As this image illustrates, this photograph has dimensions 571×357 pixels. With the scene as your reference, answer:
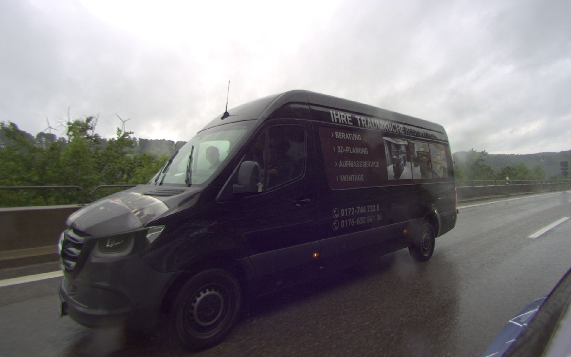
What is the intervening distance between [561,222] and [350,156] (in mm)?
10270

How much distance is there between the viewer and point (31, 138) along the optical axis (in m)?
10.2

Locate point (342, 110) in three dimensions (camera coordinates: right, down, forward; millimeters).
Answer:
(785, -796, 3790)

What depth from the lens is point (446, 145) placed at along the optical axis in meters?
6.12

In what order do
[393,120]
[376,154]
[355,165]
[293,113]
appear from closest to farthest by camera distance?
1. [293,113]
2. [355,165]
3. [376,154]
4. [393,120]

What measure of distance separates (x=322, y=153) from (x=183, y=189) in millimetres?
1673

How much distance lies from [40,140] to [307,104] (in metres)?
11.2

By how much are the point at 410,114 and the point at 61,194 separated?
1156cm

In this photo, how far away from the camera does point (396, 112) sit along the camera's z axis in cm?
482

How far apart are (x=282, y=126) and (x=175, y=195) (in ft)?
4.23

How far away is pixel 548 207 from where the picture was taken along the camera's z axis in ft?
46.4

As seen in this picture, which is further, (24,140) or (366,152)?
(24,140)

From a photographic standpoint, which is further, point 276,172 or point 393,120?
point 393,120

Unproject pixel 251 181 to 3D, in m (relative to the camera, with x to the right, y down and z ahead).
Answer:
(-0.45, 0.09, 4.41)

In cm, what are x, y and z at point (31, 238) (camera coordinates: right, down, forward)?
(-460, 113, 543)

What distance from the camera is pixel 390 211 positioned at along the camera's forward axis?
14.7 ft

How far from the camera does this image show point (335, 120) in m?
3.74

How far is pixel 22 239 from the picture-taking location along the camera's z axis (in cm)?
532

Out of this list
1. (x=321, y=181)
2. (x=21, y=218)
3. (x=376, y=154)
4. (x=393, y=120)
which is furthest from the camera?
(x=21, y=218)

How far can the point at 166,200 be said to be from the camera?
281 cm

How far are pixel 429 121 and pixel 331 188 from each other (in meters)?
3.32

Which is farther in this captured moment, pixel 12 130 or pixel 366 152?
pixel 12 130

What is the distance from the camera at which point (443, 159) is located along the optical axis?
19.4 ft
